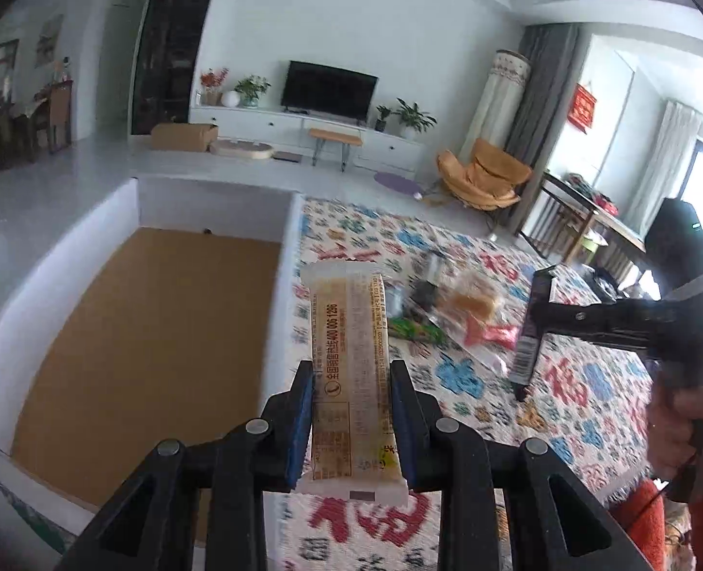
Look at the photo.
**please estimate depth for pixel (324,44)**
It's about 83.1 in away.

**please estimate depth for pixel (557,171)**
It's about 81.9 in away.

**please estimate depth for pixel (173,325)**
It's about 12.0 in away.

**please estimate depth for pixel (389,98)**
It's about 96.9 in away.

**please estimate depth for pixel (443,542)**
It's about 1.7 in away.

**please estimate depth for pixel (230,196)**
It's about 16.5 in away.

